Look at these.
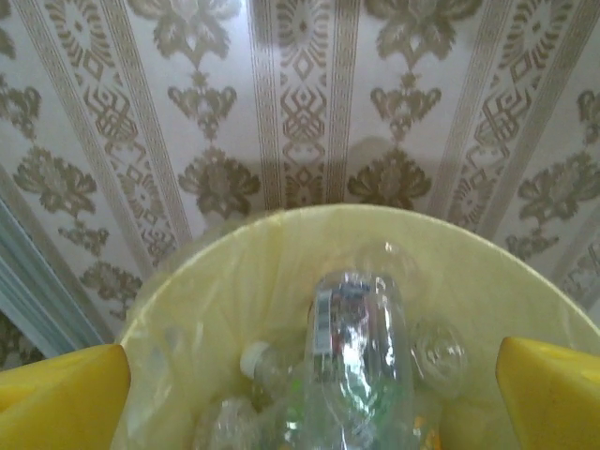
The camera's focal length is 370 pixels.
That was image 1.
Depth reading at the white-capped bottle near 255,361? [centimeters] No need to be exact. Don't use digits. thirty-one centimetres
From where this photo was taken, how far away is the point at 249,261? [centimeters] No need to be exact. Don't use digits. twenty-seven centimetres
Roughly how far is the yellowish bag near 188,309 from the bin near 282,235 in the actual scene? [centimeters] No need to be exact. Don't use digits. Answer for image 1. eight centimetres
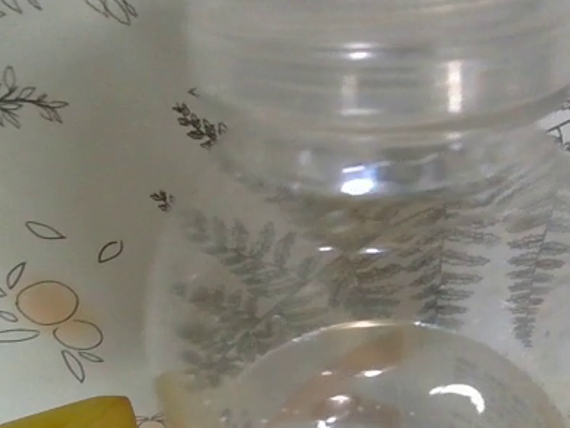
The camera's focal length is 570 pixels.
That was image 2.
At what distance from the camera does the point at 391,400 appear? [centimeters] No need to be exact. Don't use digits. thirteen centimetres
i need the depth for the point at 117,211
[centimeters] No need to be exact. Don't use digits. eleven centimetres
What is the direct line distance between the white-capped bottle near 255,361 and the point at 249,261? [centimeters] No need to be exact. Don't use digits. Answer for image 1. ten centimetres
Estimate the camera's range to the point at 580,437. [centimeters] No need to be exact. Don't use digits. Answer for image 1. seven centimetres
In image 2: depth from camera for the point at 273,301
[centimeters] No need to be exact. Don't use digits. twelve centimetres
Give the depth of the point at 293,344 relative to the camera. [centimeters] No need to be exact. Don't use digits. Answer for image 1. thirty-two centimetres
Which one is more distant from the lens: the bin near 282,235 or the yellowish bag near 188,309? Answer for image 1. the bin
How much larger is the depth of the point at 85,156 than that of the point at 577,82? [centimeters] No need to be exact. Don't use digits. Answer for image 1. five centimetres
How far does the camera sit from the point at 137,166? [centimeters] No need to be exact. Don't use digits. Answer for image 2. eleven centimetres
